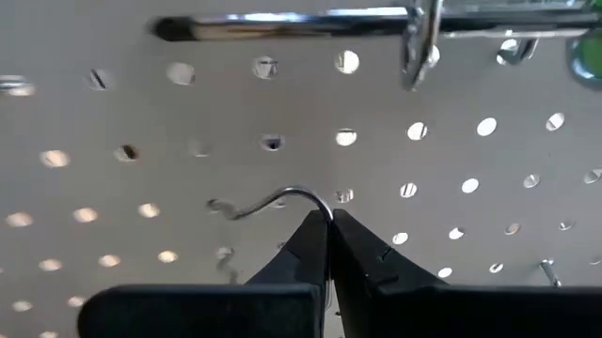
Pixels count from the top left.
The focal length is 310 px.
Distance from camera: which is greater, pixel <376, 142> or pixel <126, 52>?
Pixel <376, 142>.
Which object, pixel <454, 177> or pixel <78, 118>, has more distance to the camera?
Pixel <454, 177>.
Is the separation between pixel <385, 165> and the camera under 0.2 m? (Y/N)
Y.
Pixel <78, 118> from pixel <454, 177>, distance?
0.162 m.
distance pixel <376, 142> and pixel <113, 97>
0.104 m.
